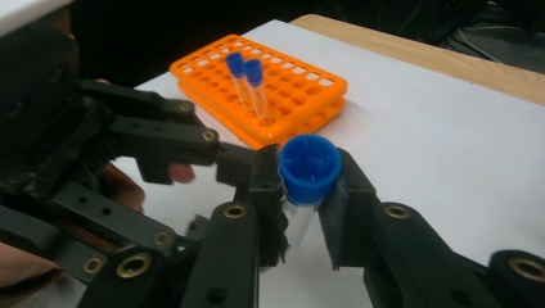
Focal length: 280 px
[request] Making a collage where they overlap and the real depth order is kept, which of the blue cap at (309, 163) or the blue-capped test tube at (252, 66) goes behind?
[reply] the blue-capped test tube
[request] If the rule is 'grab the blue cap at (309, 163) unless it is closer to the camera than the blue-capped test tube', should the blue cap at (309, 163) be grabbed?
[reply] no
